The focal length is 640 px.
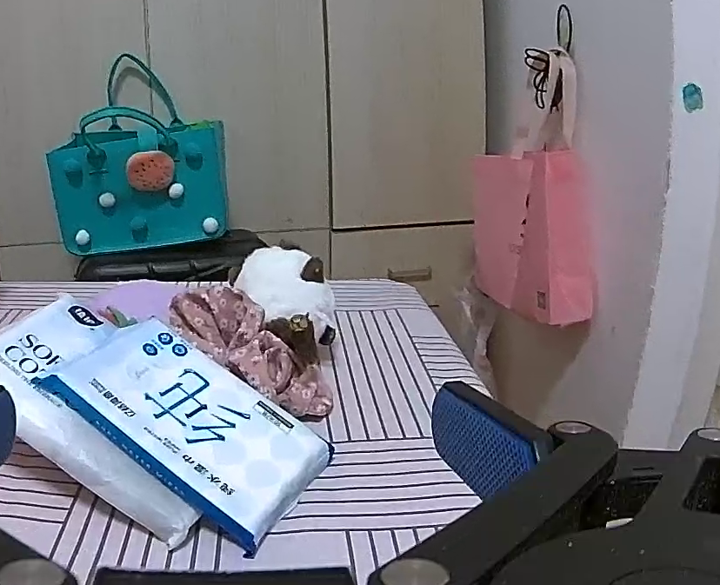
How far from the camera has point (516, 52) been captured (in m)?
1.215

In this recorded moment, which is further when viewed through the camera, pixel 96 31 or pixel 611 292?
pixel 96 31

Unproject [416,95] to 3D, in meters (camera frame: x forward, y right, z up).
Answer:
(1.309, 0.127, 0.406)

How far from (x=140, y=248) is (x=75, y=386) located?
2.864 ft

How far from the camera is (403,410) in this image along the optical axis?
0.382 meters

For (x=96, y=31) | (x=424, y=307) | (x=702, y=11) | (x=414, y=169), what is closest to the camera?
(x=424, y=307)

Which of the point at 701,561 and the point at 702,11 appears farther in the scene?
the point at 702,11

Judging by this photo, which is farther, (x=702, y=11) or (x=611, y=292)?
(x=611, y=292)

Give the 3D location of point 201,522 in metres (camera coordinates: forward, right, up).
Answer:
(0.271, -0.067, -0.104)

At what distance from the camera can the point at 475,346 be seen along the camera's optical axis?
1.319 metres

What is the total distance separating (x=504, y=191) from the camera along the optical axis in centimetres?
111.8

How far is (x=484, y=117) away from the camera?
136.6cm

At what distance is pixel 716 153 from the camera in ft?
2.453

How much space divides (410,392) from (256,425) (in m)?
0.128

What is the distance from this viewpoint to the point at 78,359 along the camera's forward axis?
0.284 metres

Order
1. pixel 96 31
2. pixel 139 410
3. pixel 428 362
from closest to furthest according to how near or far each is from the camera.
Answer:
1. pixel 139 410
2. pixel 428 362
3. pixel 96 31

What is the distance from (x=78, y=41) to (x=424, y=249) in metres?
0.849

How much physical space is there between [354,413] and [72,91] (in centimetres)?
104.0

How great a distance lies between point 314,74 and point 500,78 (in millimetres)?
403

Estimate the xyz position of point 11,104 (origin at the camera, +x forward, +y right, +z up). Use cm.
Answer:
(110.1, -67.5, 37.0)

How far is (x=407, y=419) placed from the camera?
371 millimetres

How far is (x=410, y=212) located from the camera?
1.390 metres

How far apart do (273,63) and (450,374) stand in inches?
37.94
